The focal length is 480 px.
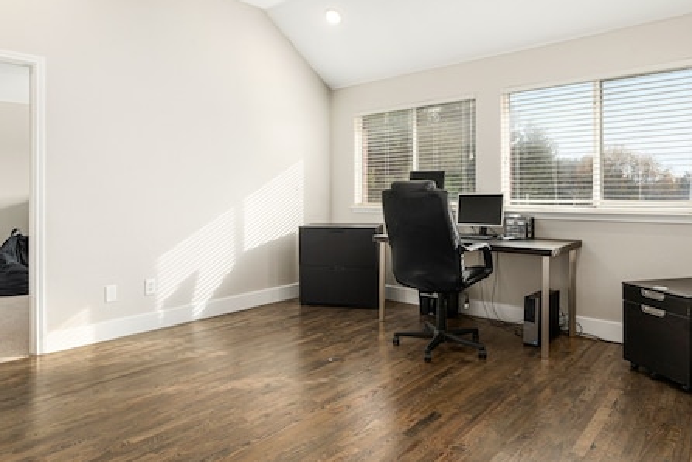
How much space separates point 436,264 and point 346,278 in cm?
154

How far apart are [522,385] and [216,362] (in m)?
1.91

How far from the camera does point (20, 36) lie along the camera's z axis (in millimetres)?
3109

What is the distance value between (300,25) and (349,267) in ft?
8.08

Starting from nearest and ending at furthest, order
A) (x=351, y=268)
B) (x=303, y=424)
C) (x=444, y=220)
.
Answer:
(x=303, y=424) < (x=444, y=220) < (x=351, y=268)

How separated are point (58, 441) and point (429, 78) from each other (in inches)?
158

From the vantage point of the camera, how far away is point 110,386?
9.24 ft

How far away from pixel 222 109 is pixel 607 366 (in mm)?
3661

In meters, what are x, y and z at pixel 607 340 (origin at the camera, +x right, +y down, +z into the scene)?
(1.95, 0.81, 3.61)

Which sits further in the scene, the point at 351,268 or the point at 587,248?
the point at 351,268

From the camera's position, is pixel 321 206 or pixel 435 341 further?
pixel 321 206

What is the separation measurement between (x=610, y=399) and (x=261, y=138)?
3575 millimetres

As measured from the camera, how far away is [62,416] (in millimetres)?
2447

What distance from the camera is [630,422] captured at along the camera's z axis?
2342mm

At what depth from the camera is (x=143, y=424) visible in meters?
2.36

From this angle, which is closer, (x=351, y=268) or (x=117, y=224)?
(x=117, y=224)

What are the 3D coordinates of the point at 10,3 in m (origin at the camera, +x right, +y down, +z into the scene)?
(-2.21, -1.50, 3.04)

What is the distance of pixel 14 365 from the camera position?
3179 mm

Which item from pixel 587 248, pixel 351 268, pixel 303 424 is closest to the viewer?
pixel 303 424

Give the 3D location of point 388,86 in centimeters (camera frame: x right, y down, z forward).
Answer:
(45, -154, 492)

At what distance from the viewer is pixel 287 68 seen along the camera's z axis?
16.1 ft

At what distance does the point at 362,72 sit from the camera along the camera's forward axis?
497 centimetres

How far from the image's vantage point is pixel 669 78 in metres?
3.28
